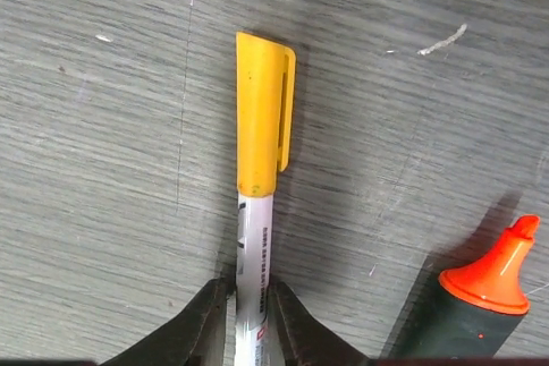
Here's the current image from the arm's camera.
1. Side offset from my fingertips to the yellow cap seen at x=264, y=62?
right: 5 mm
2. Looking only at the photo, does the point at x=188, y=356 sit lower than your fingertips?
yes
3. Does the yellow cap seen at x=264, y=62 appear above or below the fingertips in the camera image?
above
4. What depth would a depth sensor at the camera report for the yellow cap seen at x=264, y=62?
108 mm
